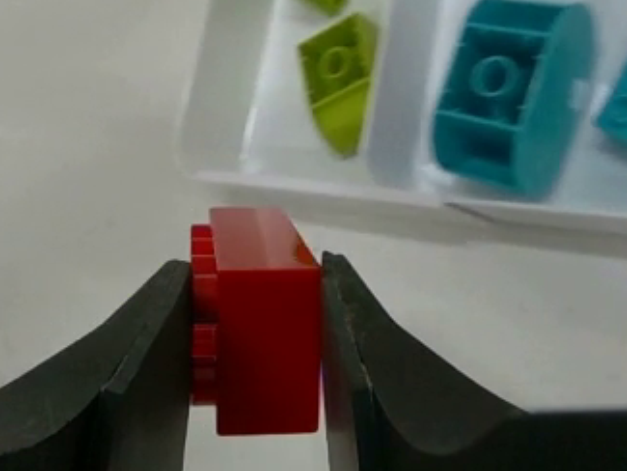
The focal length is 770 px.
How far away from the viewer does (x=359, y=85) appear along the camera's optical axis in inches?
11.55

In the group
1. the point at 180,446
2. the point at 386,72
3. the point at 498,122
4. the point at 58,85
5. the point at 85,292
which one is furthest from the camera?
the point at 58,85

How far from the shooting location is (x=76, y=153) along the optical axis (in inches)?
17.48

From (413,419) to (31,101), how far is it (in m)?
0.466

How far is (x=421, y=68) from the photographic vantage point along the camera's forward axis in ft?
0.958

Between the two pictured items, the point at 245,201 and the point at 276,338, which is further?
the point at 245,201

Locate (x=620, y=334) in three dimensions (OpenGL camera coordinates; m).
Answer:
(0.097, -0.031, -0.248)

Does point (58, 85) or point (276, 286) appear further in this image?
point (58, 85)

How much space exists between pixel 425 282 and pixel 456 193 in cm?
3.6

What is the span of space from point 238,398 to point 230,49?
0.235m

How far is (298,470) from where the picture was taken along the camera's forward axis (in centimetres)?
31.5

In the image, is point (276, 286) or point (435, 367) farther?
point (276, 286)

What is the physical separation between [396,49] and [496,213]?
7.3cm

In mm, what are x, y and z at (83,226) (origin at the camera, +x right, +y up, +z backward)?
(-130, 5, -427)

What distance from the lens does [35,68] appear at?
0.488 m

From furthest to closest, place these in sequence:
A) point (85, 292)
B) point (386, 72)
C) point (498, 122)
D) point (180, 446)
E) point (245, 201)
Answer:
point (85, 292), point (245, 201), point (386, 72), point (498, 122), point (180, 446)

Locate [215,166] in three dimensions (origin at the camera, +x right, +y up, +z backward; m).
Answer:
(-0.044, 0.031, -0.342)

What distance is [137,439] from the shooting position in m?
0.088

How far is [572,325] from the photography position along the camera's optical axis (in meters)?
0.258

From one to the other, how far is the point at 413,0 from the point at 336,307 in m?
0.199

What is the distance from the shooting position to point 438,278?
28.9 centimetres

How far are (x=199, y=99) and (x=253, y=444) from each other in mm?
150

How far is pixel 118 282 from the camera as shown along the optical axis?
40.2 centimetres
